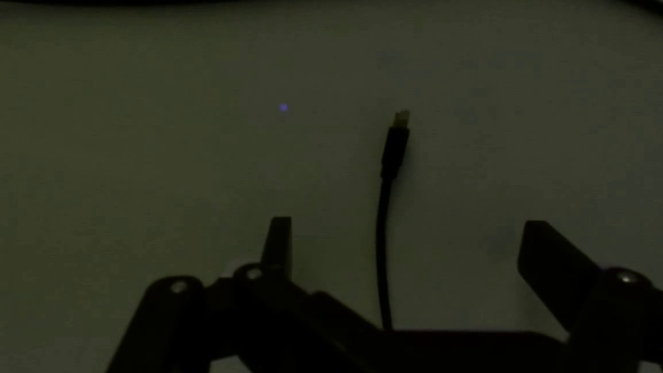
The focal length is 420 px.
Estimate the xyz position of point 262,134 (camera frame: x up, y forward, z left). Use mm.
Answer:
(20, 165, 27)

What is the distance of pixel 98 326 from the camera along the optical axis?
180 millimetres

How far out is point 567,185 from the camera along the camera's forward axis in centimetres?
16.7

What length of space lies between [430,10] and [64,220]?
16.6 centimetres

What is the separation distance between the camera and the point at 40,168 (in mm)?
169

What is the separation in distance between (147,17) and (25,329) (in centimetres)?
14.0

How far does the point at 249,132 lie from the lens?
16.5 centimetres

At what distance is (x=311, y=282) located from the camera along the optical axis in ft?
0.574

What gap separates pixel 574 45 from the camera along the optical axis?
0.159 m

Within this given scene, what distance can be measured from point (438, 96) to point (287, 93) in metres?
0.058

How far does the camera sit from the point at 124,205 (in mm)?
171

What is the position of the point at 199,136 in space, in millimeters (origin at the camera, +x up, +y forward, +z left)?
(20, 166, 52)

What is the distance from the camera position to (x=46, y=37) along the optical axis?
0.160m

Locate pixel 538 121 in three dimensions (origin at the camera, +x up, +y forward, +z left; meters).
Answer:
(0.025, 0.163, -0.080)

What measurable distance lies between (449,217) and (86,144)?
5.78 inches

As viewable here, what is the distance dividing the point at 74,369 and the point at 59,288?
3.7cm

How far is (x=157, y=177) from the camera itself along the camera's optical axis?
0.553 feet
